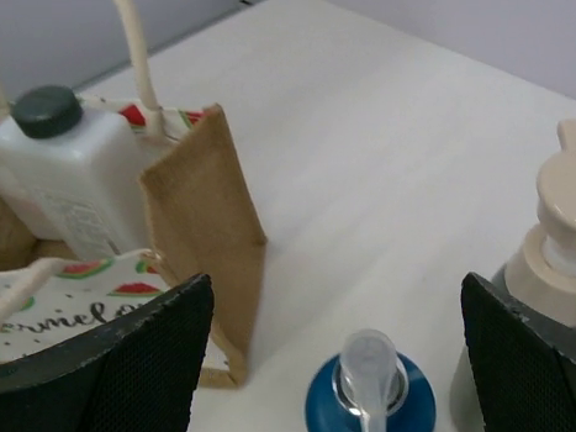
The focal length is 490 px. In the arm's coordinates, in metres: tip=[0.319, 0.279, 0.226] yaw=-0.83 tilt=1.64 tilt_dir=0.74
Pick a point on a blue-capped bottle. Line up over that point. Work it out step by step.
Blue-capped bottle: pixel (370, 400)
Where the gripper would land: (340, 368)
Error right in the picture ~ 0.011 m
Error up in the picture ~ -0.019 m
Picture right, in the arm's axes = (cos(yaw), sin(yaw)) = (cos(-0.83), sin(-0.83)) = (0.675, -0.738)
Picture up, in the arm's axes = (-sin(yaw), cos(yaw)) = (0.738, 0.675)
Move = error right * picture right + error up * picture up = 0.011 * (0.675, -0.738) + (-0.019) * (0.738, 0.675) = (-0.007, -0.021) m
Goal = tip + move = (0.319, 0.279) + (-0.007, -0.021) = (0.312, 0.258) m
Distance to move = sqrt((-0.007)**2 + (-0.021)**2) = 0.022 m
Already lined up (within 0.02 m)? 0.022 >= 0.02, so no
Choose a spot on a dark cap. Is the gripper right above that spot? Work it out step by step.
Dark cap: pixel (47, 110)
Where the gripper would land: (340, 368)
Error right in the picture ~ -0.168 m
Error up in the picture ~ 0.147 m
Picture right, in the arm's axes = (cos(yaw), sin(yaw)) = (cos(-0.83), sin(-0.83)) = (0.675, -0.738)
Picture up, in the arm's axes = (-sin(yaw), cos(yaw)) = (0.738, 0.675)
Move = error right * picture right + error up * picture up = -0.168 * (0.675, -0.738) + 0.147 * (0.738, 0.675) = (-0.005, 0.223) m
Goal = tip + move = (0.319, 0.279) + (-0.005, 0.223) = (0.314, 0.502) m
Distance to move = sqrt((-0.005)**2 + 0.223**2) = 0.223 m
Lined up (within 0.02 m)? 0.223 >= 0.02, so no
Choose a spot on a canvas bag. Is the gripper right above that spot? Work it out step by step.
Canvas bag: pixel (204, 224)
Where the gripper would land: (340, 368)
Error right in the picture ~ -0.094 m
Error up in the picture ~ 0.133 m
Picture right, in the arm's axes = (cos(yaw), sin(yaw)) = (cos(-0.83), sin(-0.83)) = (0.675, -0.738)
Picture up, in the arm's axes = (-sin(yaw), cos(yaw)) = (0.738, 0.675)
Move = error right * picture right + error up * picture up = -0.094 * (0.675, -0.738) + 0.133 * (0.738, 0.675) = (0.035, 0.159) m
Goal = tip + move = (0.319, 0.279) + (0.035, 0.159) = (0.354, 0.438) m
Distance to move = sqrt(0.035**2 + 0.159**2) = 0.163 m
Lined up (within 0.02 m)? 0.163 >= 0.02, so no
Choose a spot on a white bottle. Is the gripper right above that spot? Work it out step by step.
White bottle: pixel (78, 158)
Where the gripper would land: (340, 368)
Error right in the picture ~ -0.155 m
Error up in the picture ~ 0.133 m
Picture right, in the arm's axes = (cos(yaw), sin(yaw)) = (cos(-0.83), sin(-0.83)) = (0.675, -0.738)
Picture up, in the arm's axes = (-sin(yaw), cos(yaw)) = (0.738, 0.675)
Move = error right * picture right + error up * picture up = -0.155 * (0.675, -0.738) + 0.133 * (0.738, 0.675) = (-0.006, 0.204) m
Goal = tip + move = (0.319, 0.279) + (-0.006, 0.204) = (0.313, 0.483) m
Distance to move = sqrt((-0.006)**2 + 0.204**2) = 0.204 m
Lined up (within 0.02 m)? 0.204 >= 0.02, so no
